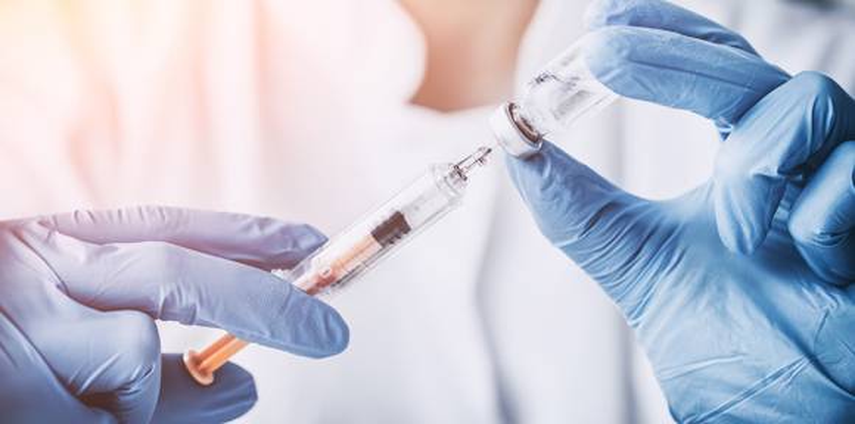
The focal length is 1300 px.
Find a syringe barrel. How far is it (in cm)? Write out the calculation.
Location: (379, 233)
Endpoints: (297, 286), (463, 177)
Span in pixels = sqrt((463 - 297)**2 + (286 - 177)**2) = 199 px
Physical span ~ 5.1 cm
Depth = focal length * physical span / span in pixels = 1300 * 5.1 / 199 = 33.3 cm
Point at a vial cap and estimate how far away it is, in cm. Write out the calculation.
Location: (512, 133)
Endpoints: (494, 112), (529, 155)
Span in pixels = sqrt((529 - 494)**2 + (155 - 112)**2) = 55 px
Physical span ~ 1.4 cm
Depth = focal length * physical span / span in pixels = 1300 * 1.4 / 55 = 33.1 cm
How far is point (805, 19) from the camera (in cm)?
39.8
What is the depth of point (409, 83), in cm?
37.0
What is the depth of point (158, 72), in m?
0.354
